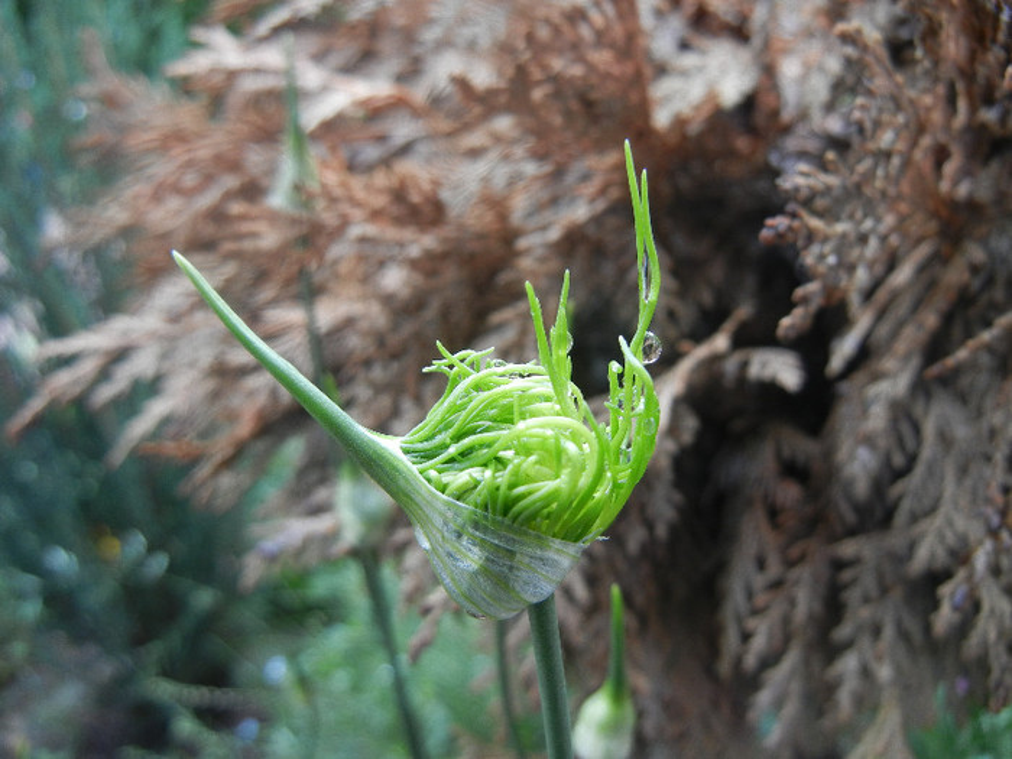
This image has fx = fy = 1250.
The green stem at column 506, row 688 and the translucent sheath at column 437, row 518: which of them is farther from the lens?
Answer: the green stem
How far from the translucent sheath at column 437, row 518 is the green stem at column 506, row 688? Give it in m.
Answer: ~0.090 m
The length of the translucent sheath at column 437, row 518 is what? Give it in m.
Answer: ~0.042 m
